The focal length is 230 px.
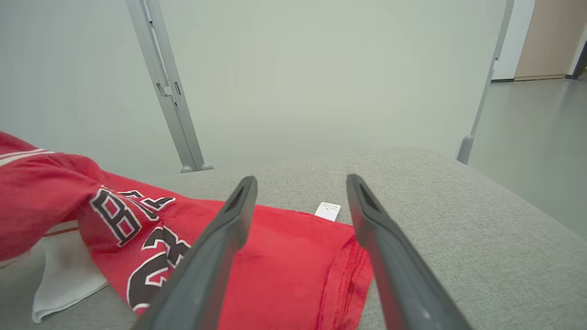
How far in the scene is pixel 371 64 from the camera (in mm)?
656

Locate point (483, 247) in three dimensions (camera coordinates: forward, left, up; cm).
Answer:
(23.1, -20.0, -8.8)

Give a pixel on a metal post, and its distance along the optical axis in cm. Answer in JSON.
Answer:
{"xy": [165, 86], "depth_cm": 62.5}

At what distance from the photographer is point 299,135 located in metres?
0.733

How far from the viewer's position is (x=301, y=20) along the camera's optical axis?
58.7 centimetres

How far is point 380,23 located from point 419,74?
20.1 centimetres

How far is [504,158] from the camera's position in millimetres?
1677

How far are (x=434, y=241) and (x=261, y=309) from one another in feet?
0.626

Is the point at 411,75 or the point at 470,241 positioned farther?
the point at 411,75

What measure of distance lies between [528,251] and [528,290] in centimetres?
5.4

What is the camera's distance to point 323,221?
266 millimetres

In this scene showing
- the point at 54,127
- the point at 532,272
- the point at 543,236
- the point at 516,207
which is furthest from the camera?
the point at 54,127

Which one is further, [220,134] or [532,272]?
[220,134]

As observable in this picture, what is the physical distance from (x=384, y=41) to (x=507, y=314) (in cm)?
65.9

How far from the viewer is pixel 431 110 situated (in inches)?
29.27

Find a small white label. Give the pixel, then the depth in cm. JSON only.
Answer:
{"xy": [327, 211], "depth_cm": 29.2}

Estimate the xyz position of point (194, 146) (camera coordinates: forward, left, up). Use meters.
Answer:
(0.713, 0.313, 0.055)

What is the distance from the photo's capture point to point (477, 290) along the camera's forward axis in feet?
0.632

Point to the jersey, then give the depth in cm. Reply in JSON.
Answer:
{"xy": [275, 257], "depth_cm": 22.5}

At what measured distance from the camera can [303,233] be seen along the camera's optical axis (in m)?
0.254
